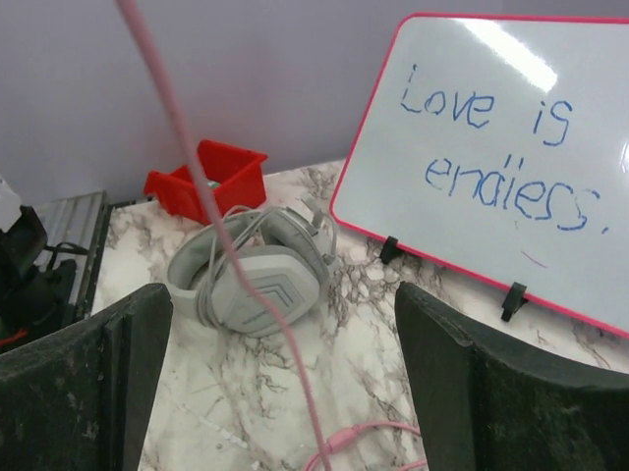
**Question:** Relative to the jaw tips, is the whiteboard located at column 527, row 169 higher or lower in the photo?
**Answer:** Higher.

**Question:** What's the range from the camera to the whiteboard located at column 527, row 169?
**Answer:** 46 cm.

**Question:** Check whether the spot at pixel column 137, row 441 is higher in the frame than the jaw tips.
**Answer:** No.

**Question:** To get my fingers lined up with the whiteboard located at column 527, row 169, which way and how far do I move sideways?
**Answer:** Right: 26 cm.

